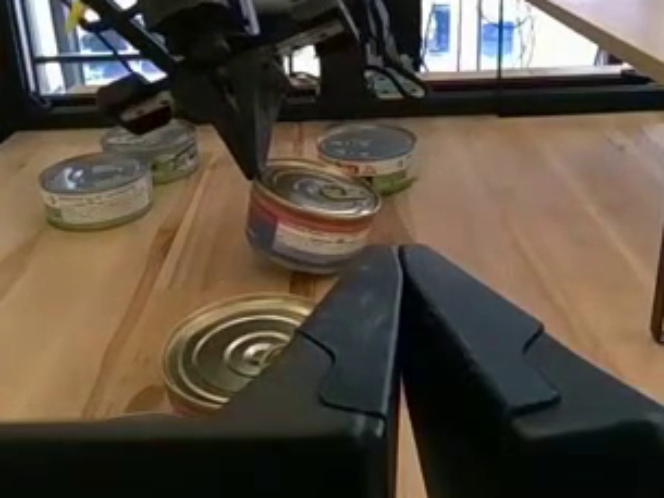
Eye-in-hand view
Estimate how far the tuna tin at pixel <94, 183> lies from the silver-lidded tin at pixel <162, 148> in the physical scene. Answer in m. Best guess: 0.087 meters.
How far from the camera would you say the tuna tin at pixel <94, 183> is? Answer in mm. 540 millimeters, roughly.
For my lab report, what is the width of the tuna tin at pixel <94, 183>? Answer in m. Something like 0.076 meters.
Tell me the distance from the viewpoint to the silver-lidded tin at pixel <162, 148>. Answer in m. Roughly 0.616 meters from the viewpoint.
